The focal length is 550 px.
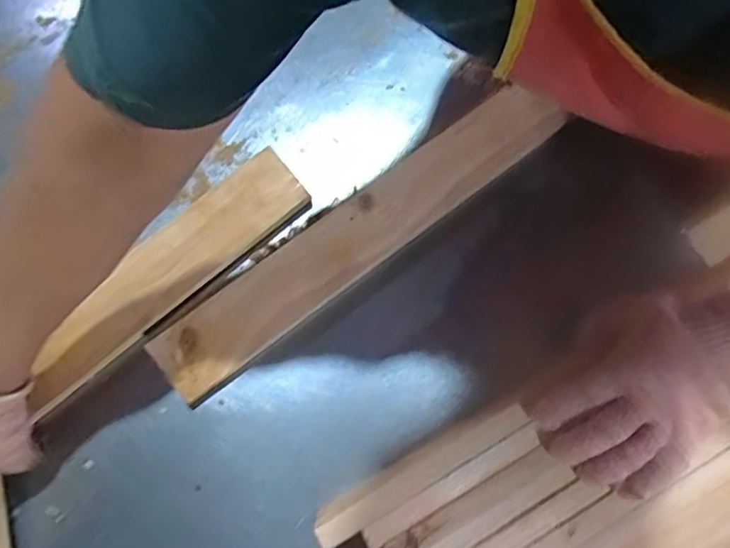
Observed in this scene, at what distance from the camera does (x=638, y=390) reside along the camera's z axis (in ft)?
1.362

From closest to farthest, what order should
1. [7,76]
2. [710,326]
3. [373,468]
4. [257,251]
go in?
[710,326]
[373,468]
[257,251]
[7,76]

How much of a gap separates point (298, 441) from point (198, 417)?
9.6 cm

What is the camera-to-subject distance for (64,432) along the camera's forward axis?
1.749 feet

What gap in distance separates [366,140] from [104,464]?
0.411m

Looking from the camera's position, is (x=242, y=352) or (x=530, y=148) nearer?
(x=242, y=352)

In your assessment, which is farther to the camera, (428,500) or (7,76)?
(7,76)

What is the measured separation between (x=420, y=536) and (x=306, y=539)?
119 millimetres

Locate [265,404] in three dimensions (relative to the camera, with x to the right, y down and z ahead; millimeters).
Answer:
(-95, 124, 526)

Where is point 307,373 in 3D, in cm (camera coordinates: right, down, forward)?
(-5.5, 9.5, 52.9)

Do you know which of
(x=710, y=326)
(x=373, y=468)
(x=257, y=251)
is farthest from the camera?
(x=257, y=251)

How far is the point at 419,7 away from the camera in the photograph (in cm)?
29.8

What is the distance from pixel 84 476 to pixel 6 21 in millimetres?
520

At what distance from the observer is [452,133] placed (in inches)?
21.99

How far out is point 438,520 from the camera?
43.0 cm

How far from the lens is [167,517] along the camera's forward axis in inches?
19.96

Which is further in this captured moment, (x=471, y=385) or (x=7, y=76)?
(x=7, y=76)

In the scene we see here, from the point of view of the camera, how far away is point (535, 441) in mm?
445

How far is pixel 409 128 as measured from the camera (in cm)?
59.7

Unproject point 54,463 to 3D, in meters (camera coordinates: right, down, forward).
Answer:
(-0.297, 0.181, 0.528)

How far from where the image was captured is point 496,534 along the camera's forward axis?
1.406 feet

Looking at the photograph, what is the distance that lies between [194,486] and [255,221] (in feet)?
0.837

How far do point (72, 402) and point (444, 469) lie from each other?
36.1 centimetres
